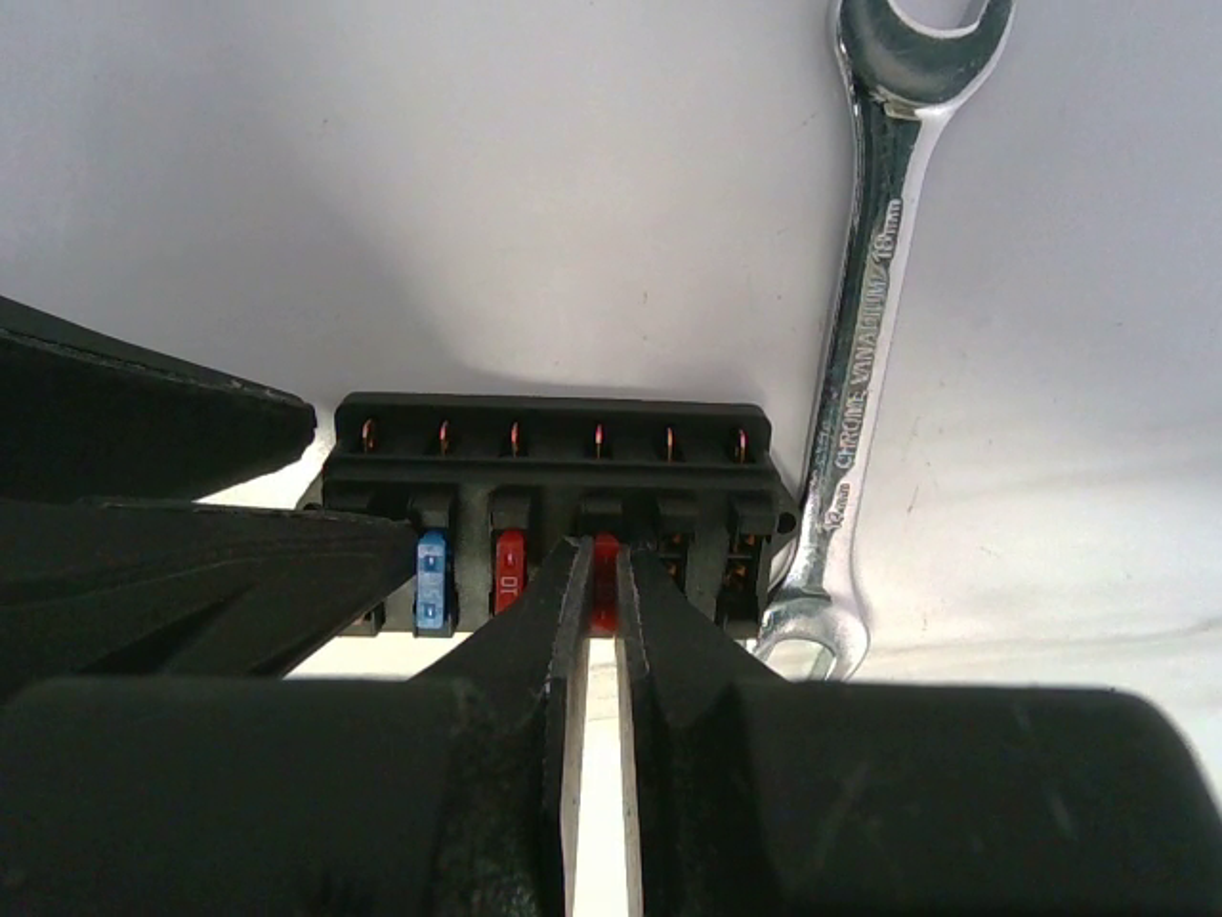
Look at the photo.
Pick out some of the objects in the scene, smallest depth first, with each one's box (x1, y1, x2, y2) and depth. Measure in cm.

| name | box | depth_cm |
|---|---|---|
| silver combination wrench | [756, 0, 1012, 678] | 14.2 |
| blue blade fuse | [414, 531, 447, 630] | 14.7 |
| black fuse box | [323, 394, 798, 636] | 15.2 |

